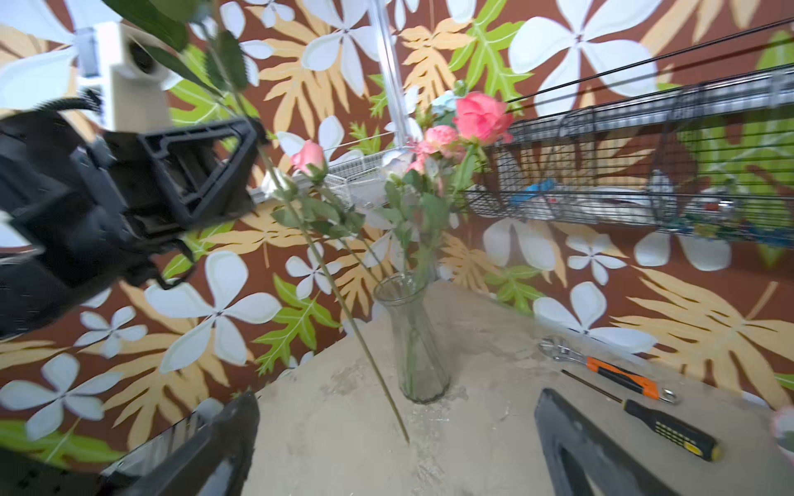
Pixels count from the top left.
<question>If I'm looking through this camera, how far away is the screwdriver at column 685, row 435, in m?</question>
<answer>approx. 0.350 meters</answer>
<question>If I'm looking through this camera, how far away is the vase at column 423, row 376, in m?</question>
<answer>approx. 0.508 meters</answer>
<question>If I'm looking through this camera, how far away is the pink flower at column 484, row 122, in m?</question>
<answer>approx. 0.339 meters</answer>
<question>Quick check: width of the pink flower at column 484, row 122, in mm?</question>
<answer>approx. 66 millimeters</answer>
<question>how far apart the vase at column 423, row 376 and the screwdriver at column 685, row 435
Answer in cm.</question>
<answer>approx. 35.2 centimeters</answer>
